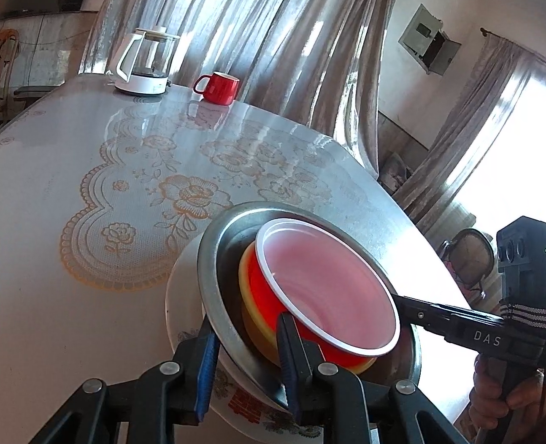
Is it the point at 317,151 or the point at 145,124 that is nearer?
the point at 145,124

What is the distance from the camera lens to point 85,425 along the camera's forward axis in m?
0.038

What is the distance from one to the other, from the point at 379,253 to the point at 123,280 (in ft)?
1.284

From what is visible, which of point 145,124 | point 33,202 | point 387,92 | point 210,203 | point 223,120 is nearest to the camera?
point 33,202

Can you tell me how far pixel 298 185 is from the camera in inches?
18.30

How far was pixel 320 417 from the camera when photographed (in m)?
0.060

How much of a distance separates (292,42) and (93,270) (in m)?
1.929

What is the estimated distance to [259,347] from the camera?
11.1cm

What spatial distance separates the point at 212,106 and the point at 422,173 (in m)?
2.338

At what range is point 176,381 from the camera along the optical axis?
6.4 cm

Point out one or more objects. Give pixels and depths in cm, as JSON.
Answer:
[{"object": "yellow bowl", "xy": [251, 327], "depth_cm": 11.5}, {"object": "patterned plate", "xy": [247, 410], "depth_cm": 11.0}, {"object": "red bowl", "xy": [267, 299], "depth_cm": 11.9}, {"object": "steel bowl", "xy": [221, 251], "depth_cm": 14.3}]

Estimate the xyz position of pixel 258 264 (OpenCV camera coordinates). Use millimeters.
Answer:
(-7, 22, 131)

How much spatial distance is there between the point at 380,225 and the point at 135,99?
60.8cm

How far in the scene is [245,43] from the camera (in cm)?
149.7

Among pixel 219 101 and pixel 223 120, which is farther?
pixel 219 101

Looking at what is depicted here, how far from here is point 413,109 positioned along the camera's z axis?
2347mm

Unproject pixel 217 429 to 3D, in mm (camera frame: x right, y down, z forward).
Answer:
(-32, 132, 124)

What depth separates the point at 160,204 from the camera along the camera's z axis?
0.262 metres
